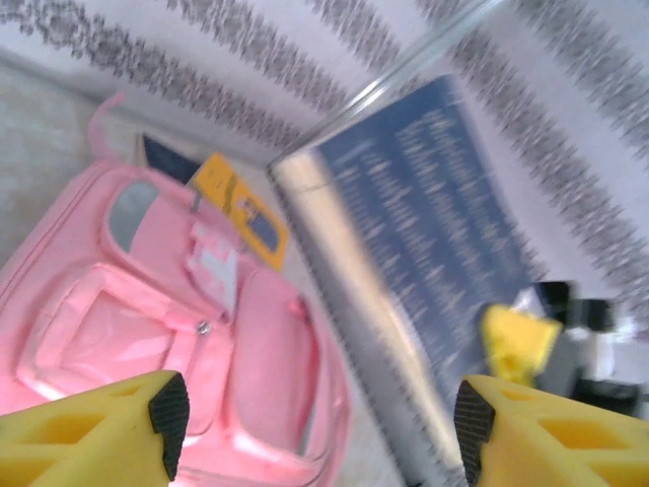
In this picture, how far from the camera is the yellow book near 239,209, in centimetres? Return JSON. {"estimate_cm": 68.0}
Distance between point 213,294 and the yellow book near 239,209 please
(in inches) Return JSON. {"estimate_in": 11.6}
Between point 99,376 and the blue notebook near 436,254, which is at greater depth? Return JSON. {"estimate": "point 99,376"}
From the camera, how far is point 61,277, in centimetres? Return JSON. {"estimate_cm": 30.9}
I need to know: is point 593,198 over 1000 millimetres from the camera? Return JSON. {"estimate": false}
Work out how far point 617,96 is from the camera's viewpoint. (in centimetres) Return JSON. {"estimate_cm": 61.5}
